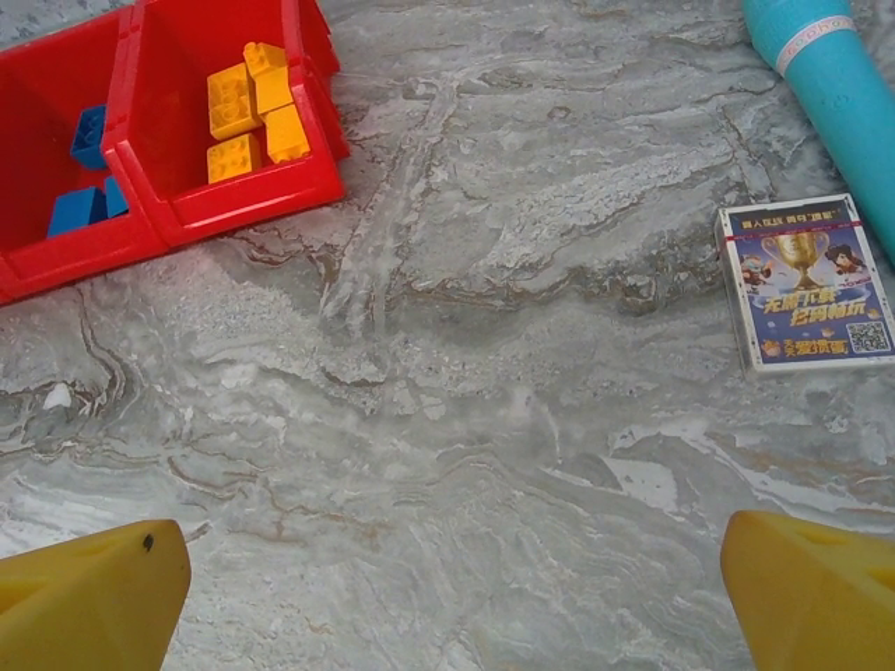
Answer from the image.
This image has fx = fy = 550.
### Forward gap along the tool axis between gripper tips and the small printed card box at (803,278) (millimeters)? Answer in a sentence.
Along the tool axis, the small printed card box at (803,278) sits beyond the tool tip by 171 mm.

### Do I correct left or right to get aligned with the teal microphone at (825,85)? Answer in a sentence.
In this image, the teal microphone at (825,85) sits on the gripper's right.

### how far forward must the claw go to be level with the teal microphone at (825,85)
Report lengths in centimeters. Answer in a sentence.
The remaining forward travel before the fingers are even with the teal microphone at (825,85) is 24 cm.

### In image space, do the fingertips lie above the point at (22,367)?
No.

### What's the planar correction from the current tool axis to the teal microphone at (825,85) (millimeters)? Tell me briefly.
Shift 195 mm right and 70 mm up.

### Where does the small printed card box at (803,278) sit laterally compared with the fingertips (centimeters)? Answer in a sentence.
Measured left/right from the fingertips, the small printed card box at (803,278) sits 17 cm right.

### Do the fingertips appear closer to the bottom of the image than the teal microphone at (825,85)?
Yes.

